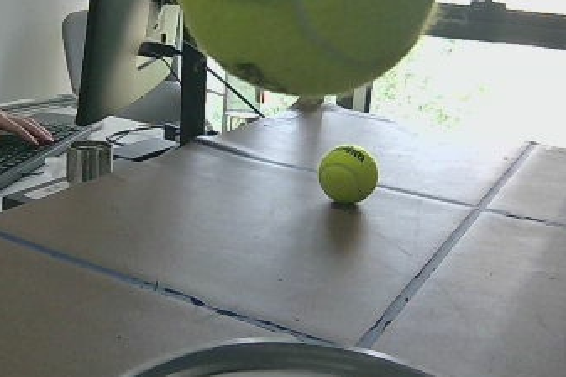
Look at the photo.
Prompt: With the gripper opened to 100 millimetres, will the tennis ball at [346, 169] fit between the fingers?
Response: Yes

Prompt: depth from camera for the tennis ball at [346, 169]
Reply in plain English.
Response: The camera is 863 millimetres from the tennis ball at [346, 169].

